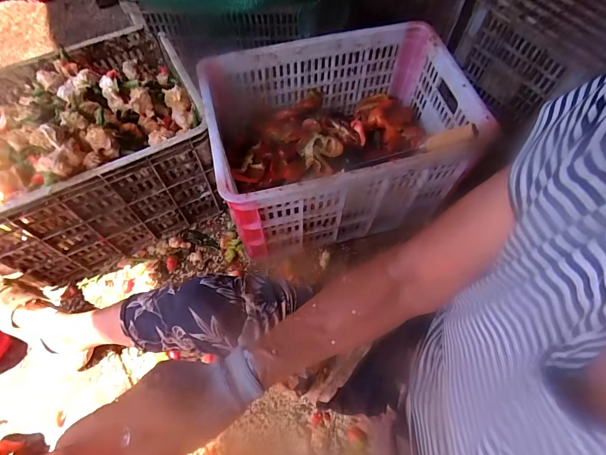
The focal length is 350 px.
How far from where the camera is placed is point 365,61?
0.837m

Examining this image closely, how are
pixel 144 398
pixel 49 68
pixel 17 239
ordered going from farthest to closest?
pixel 49 68 → pixel 17 239 → pixel 144 398

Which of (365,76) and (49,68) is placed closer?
(49,68)

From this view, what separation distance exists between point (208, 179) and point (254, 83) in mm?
246

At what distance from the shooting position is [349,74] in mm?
860

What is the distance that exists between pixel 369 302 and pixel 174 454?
22.1 cm

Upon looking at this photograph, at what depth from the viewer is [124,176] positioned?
2.080ft

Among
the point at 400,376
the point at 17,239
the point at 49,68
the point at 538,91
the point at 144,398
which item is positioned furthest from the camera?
the point at 538,91

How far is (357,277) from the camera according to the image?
1.232 feet

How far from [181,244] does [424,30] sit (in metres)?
0.741

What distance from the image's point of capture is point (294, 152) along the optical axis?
2.557 feet

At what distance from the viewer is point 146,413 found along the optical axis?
0.288 metres

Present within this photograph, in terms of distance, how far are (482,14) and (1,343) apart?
4.238 feet

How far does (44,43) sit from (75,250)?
3.087ft

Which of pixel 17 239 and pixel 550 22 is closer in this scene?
pixel 17 239

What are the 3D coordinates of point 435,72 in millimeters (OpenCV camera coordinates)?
(298, -347, 784)

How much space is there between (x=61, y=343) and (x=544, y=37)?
118.9 cm

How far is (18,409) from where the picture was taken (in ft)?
2.234

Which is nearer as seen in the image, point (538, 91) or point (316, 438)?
point (316, 438)

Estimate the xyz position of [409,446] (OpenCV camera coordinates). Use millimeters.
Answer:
(121, 250, 399)

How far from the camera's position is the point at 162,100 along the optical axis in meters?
0.731

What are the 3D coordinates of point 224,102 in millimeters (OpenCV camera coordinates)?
(-189, -300, 840)

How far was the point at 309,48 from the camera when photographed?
76.8cm
